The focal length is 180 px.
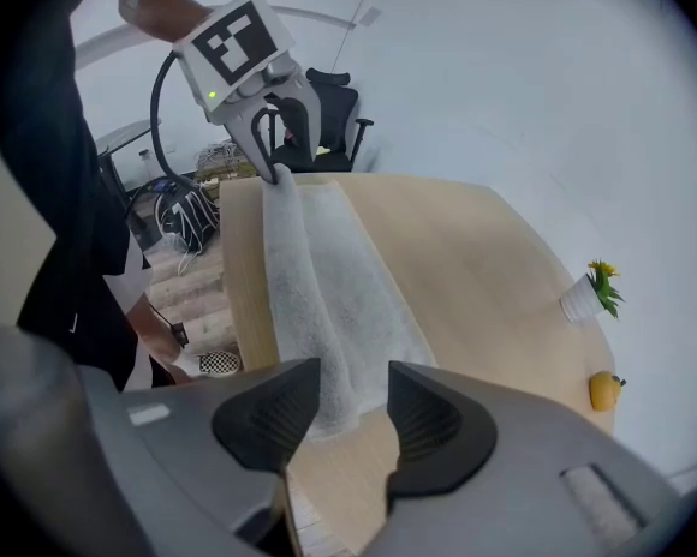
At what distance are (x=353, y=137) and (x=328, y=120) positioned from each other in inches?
9.29

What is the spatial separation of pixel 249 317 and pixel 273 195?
0.505ft

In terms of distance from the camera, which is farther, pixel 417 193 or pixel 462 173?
pixel 462 173

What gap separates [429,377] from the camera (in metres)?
0.072

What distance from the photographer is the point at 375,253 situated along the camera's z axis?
21.9cm

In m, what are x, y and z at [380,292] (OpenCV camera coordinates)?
(0.034, 0.015, 0.190)

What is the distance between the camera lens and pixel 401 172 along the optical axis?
108.5cm

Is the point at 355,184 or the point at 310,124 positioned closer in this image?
the point at 310,124

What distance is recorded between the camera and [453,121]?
0.658 meters

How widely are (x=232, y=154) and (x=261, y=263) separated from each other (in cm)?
160.8

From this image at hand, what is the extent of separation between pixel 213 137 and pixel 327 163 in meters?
1.123

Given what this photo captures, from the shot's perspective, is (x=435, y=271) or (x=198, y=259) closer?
(x=435, y=271)

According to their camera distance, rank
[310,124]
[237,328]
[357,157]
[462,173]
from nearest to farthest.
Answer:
[237,328]
[310,124]
[462,173]
[357,157]

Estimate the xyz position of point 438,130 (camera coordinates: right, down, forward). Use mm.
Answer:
(483, -811, 751)

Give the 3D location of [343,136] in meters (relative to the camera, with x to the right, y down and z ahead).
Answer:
(-0.051, -1.107, 1.189)

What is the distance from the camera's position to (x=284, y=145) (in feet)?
3.483

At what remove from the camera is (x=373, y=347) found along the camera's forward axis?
155 mm

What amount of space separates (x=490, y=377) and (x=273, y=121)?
143.2 cm

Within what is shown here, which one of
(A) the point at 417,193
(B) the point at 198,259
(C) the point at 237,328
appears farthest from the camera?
(B) the point at 198,259

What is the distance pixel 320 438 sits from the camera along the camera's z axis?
11.3cm

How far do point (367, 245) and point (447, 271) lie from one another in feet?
0.399

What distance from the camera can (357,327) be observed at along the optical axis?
6.39 inches

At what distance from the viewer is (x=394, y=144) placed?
1.039 meters
